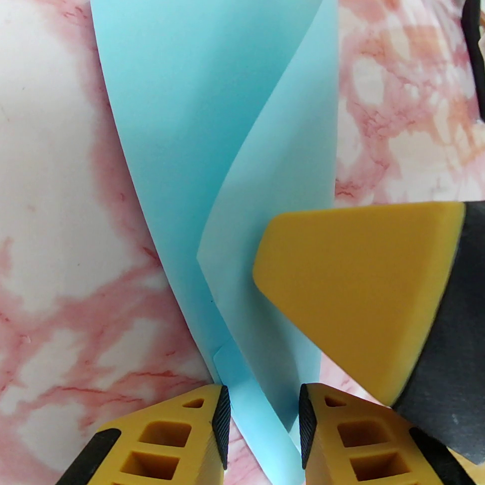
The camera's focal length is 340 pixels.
How far do the arm's fingertips sit from the partly light-blue paper at (221, 76)? Roughly is fine. Use a full sentence.
From the fingertips, the distance to the partly light-blue paper at (221, 76) comes to 3 inches.
